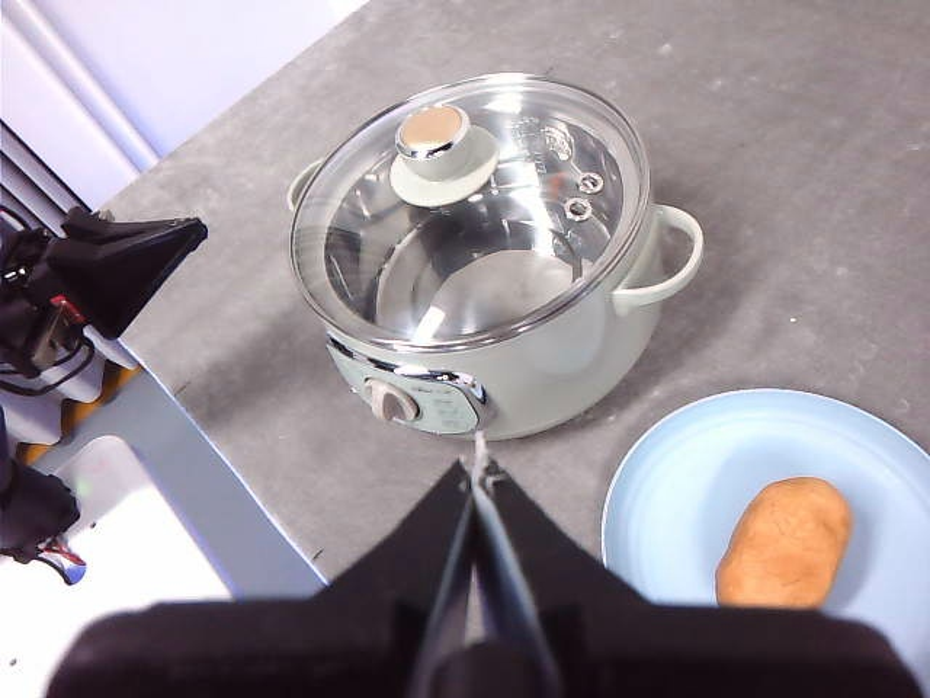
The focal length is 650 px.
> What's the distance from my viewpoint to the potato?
approximately 335mm
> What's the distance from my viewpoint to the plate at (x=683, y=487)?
approximately 418mm
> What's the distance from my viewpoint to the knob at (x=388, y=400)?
approximately 399mm
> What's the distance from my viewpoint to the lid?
approximately 525mm
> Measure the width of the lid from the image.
approximately 234mm
